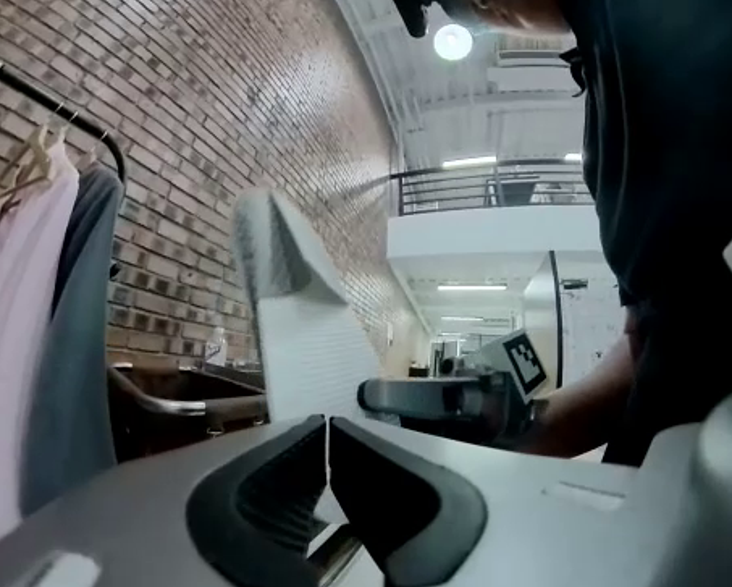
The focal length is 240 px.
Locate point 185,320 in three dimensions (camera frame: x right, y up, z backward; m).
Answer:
(-0.600, -0.090, -0.674)

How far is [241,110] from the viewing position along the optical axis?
879 millimetres

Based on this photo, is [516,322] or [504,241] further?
[516,322]

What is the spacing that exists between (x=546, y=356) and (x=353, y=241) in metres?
1.69

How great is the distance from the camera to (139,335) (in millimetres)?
520

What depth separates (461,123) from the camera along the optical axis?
410.1 centimetres

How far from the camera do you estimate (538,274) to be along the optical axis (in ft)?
5.19

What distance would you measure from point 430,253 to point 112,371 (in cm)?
316.7

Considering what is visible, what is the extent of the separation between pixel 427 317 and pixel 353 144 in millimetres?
4268

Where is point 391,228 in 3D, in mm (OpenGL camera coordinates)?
(367, 895, -3353)

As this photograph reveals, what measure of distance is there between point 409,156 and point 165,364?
5428 millimetres

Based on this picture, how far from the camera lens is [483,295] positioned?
4.45 meters

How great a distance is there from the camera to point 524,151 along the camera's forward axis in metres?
4.30

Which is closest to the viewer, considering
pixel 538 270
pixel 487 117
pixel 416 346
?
pixel 538 270

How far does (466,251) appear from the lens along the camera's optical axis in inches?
117.10

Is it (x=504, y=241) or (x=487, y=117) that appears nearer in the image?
(x=504, y=241)

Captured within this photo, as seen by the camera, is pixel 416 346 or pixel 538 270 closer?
pixel 538 270

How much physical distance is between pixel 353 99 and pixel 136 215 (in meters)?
2.69

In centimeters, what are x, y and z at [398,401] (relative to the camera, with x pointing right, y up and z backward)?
(2.7, -8.5, -18.3)

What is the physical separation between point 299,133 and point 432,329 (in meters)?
5.21

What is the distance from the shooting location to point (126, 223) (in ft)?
1.58

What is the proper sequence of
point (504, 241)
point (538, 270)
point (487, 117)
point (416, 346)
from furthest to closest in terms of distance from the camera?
point (416, 346) → point (487, 117) → point (504, 241) → point (538, 270)

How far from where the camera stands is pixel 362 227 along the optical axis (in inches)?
94.56
